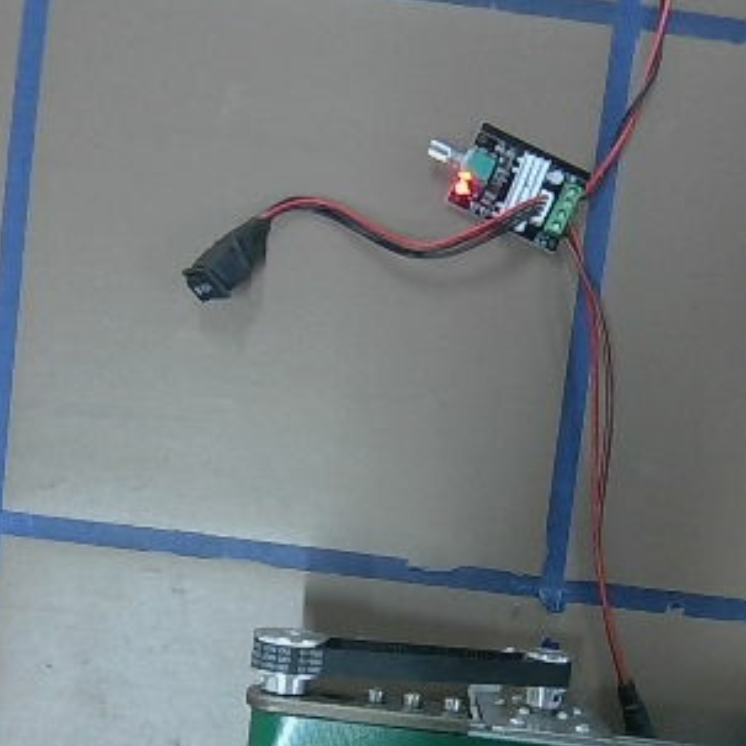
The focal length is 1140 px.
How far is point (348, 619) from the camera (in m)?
0.482
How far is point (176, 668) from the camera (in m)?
0.482
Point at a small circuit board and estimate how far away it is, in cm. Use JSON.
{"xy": [503, 171], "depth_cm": 46.2}
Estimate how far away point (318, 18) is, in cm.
46.4
